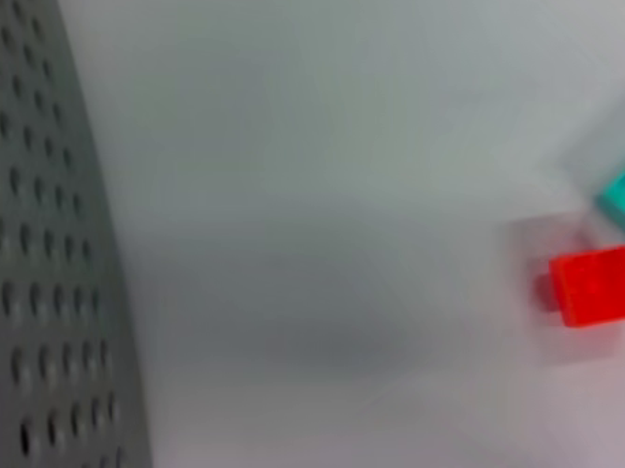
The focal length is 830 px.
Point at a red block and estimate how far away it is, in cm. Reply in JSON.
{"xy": [597, 287], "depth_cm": 18.1}
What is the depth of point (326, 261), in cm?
19.9
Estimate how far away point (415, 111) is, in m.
0.20
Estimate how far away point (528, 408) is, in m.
0.19
